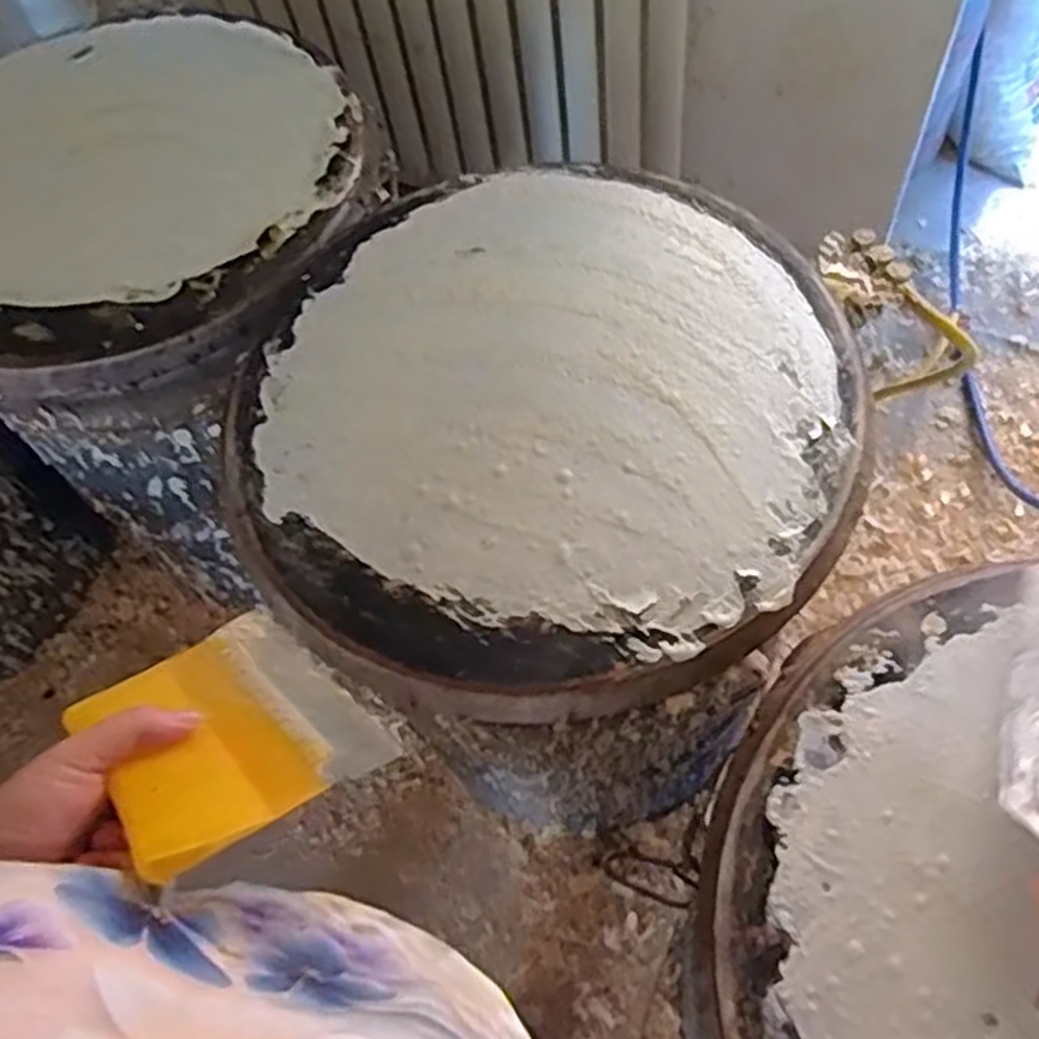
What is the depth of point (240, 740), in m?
0.422
